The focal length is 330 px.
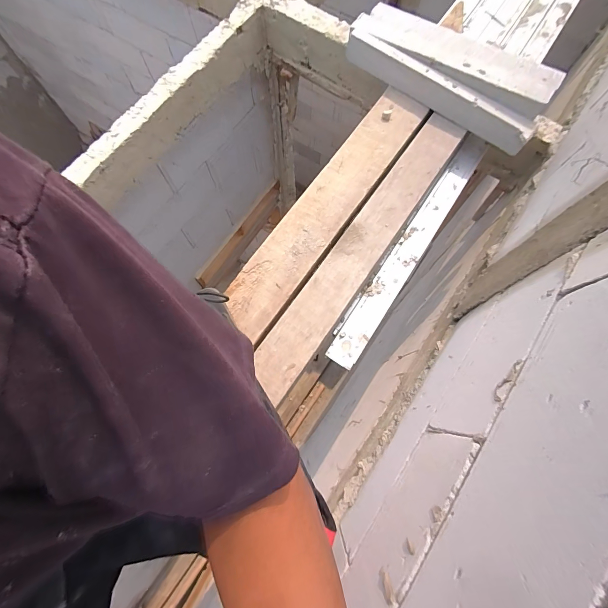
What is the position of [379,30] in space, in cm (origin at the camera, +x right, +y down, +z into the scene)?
(24.3, -87.9, 104.3)

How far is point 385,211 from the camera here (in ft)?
2.97

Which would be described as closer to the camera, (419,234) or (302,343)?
(302,343)

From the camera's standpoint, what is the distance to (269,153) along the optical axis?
6.916 ft

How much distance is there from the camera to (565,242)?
564 millimetres

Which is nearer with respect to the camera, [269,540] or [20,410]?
[20,410]

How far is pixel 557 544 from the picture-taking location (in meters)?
0.25

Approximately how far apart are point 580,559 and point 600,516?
1.29 inches

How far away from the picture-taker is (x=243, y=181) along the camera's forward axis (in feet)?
6.58

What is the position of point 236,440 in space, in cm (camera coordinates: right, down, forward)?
(-3.6, 7.2, 17.1)

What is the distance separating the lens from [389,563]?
0.51 metres

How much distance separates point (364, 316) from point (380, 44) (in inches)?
32.24

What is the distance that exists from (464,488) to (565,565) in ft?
0.54

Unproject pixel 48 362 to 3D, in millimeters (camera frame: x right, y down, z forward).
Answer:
(-77, 18, 97)

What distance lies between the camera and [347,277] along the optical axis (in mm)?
842

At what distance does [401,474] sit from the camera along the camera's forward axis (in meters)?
0.59

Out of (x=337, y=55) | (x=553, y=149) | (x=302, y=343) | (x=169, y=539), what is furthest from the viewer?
(x=337, y=55)

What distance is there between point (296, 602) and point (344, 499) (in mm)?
652

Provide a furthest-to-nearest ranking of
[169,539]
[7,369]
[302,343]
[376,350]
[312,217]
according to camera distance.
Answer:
[376,350] > [312,217] > [302,343] > [169,539] > [7,369]

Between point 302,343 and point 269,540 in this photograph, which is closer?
point 269,540

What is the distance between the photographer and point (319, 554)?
21.3 cm

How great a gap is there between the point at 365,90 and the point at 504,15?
606 mm

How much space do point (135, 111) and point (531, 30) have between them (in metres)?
1.56
